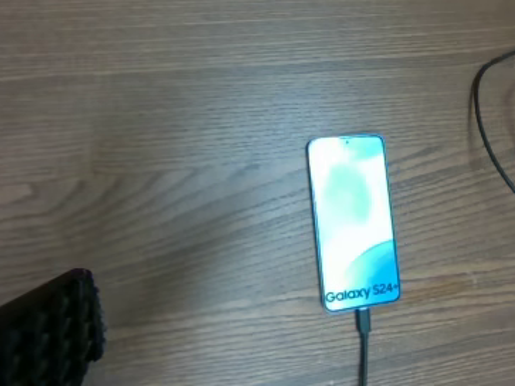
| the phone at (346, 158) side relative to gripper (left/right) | Right |
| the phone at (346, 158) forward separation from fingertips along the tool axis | 310 mm |
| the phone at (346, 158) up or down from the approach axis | Down |
